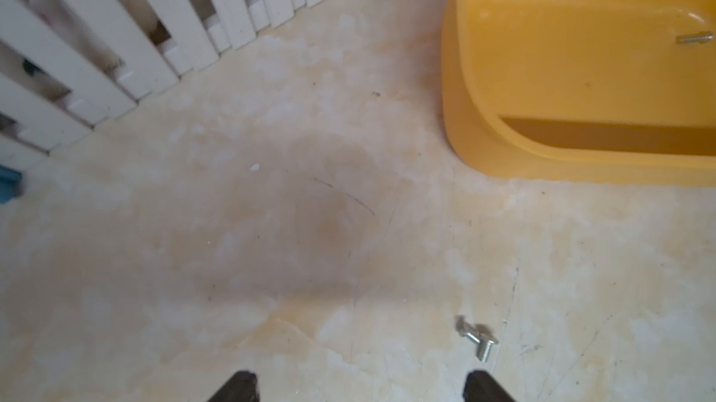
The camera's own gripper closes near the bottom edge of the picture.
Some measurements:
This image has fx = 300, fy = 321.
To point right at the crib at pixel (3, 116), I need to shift 19.9cm left and 6.0cm up.
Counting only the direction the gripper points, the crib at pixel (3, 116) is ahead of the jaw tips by 11.3cm.
